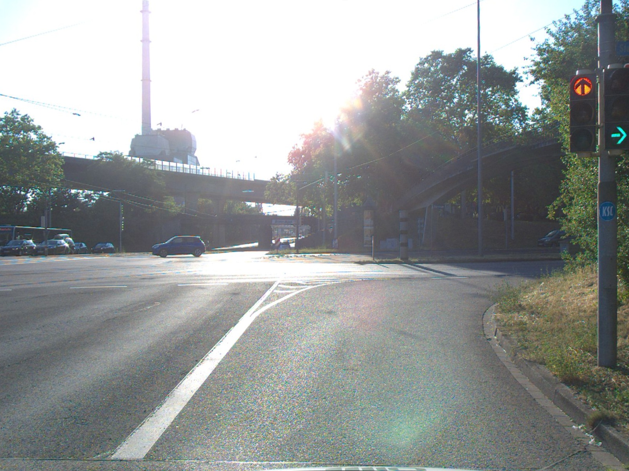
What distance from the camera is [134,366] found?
7360mm

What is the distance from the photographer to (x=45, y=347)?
8925 mm

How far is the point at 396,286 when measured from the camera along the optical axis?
18.4 metres

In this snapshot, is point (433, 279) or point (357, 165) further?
point (357, 165)

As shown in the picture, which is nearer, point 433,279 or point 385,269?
point 433,279

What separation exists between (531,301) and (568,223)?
3180mm

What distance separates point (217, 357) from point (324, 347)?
1502 millimetres

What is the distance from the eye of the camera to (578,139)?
666 cm

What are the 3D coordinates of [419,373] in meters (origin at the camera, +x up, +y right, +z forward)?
(-1.48, 1.18, 7.10)

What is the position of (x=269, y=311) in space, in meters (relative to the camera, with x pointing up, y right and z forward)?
(-1.42, -0.87, 12.42)

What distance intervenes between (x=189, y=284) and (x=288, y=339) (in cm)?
1039

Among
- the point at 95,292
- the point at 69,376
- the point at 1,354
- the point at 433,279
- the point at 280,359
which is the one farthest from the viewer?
the point at 433,279

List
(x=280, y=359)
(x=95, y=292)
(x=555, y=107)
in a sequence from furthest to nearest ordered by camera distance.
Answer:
(x=95, y=292) > (x=555, y=107) > (x=280, y=359)

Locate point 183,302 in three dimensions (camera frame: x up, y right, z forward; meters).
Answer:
(-1.44, -2.96, 14.51)

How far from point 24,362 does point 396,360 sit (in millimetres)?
4477

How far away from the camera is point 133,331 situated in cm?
1003

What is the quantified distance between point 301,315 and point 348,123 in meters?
67.3

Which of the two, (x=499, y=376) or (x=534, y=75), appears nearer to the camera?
(x=499, y=376)

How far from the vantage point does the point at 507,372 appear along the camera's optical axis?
7.11 meters

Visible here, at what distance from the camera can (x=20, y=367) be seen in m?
7.37

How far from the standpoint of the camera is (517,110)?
72836mm

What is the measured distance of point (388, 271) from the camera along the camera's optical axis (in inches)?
983

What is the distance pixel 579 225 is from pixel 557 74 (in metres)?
4.74
